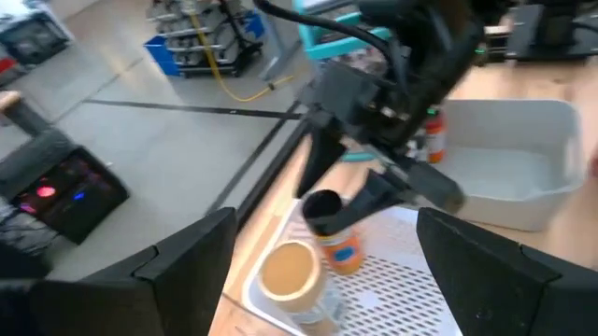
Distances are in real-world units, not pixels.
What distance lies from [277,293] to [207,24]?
2.942 meters

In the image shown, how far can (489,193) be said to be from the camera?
0.378 metres

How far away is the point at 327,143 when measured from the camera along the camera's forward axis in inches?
11.43

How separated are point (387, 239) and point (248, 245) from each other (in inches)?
7.94

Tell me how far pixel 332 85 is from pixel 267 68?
2796 mm

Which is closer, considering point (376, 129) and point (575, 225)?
point (376, 129)

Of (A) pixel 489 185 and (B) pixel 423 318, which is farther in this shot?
(A) pixel 489 185

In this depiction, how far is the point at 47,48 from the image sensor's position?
4594mm

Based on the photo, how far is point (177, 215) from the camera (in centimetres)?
190.5

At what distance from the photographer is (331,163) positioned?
1.003 feet

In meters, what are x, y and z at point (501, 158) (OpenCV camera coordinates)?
(0.270, -0.017, 0.406)

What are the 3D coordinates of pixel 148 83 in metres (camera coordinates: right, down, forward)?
(-1.915, -1.091, 3.750)

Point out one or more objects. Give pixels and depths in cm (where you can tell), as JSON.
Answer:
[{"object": "black-capped orange bottle", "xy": [332, 235]}, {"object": "tan-lidded jar", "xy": [291, 273], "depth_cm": 26.8}]

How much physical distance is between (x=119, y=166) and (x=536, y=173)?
2851mm

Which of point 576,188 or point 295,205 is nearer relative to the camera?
point 576,188

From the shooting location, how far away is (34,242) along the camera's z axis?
205.0 centimetres

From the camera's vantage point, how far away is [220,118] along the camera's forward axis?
2.578 metres

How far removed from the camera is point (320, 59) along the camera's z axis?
396 millimetres
